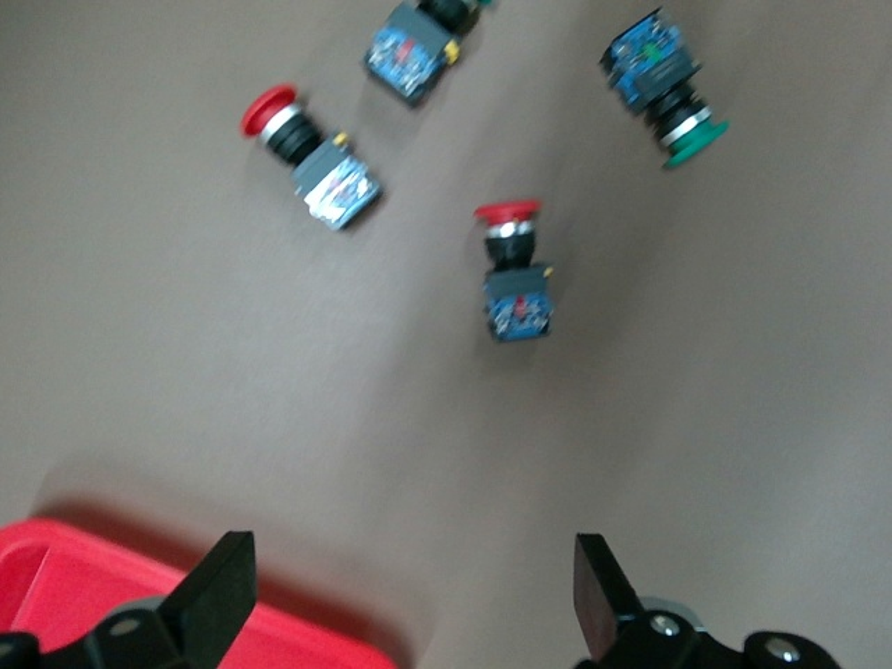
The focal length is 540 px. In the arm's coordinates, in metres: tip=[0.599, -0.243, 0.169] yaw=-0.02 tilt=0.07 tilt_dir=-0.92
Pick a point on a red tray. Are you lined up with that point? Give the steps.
Red tray: at (66, 577)
Going straight down, the gripper lands at: (422, 400)
Error right in the image ≈ -0.226 m
Error up in the image ≈ -0.107 m
Image right, in the arm's axes = (cos(yaw), sin(yaw)) = (cos(-0.02), sin(-0.02)) = (1.000, -0.020)
Image up, in the arm's axes = (-sin(yaw), cos(yaw)) = (0.020, 1.000)
Move = error right × image right + error up × image up = -0.226 × (1.000, -0.020) + (-0.107) × (0.020, 1.000) = (-0.228, -0.102) m
Goal = tip + move = (0.599, -0.243) + (-0.228, -0.102) = (0.371, -0.345) m
Length of the move = √((-0.228)² + (-0.102)²) = 0.250 m
Lined up (within 0.02 m)? 0.250 ≥ 0.02, so no
